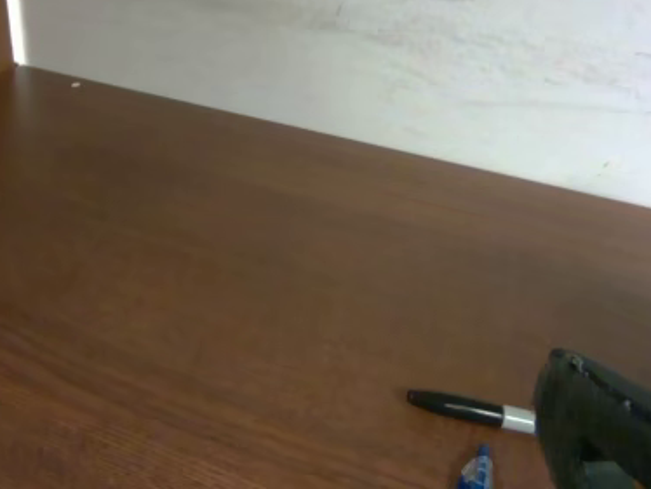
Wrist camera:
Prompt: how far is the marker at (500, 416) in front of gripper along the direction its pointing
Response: 0.147 m

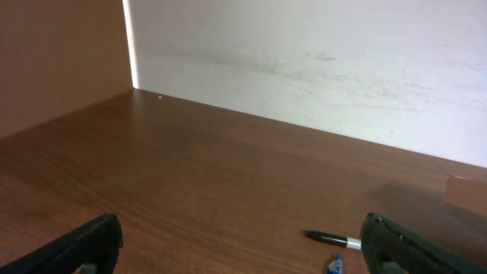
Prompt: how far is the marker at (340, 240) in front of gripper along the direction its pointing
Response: 0.149 m

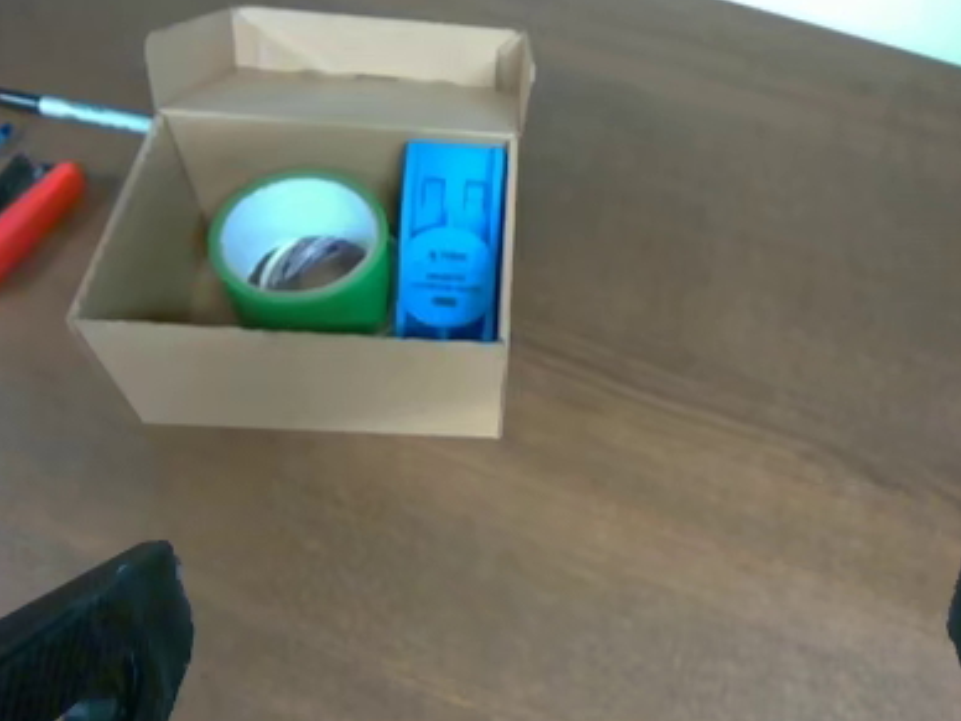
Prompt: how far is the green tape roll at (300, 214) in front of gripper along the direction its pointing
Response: 0.346 m

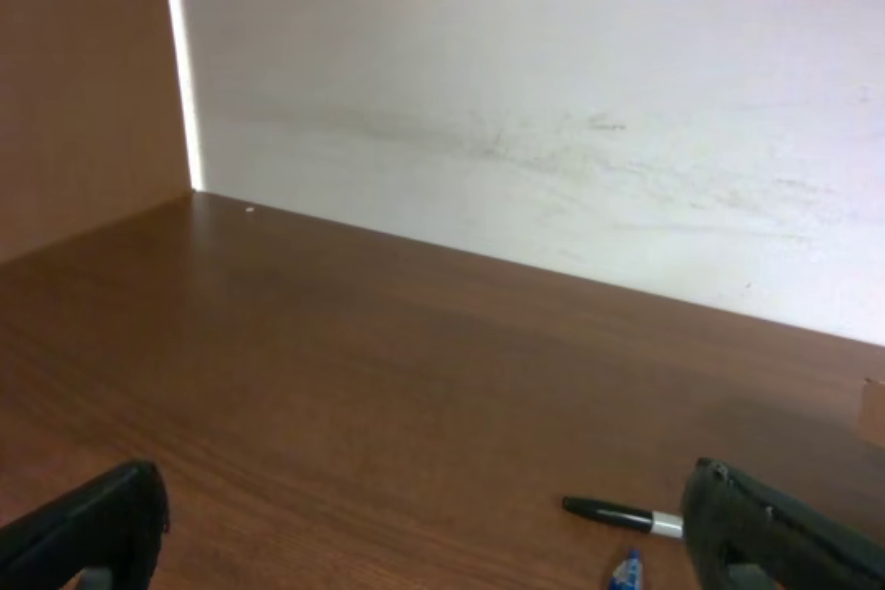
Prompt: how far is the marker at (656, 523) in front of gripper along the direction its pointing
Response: 0.147 m

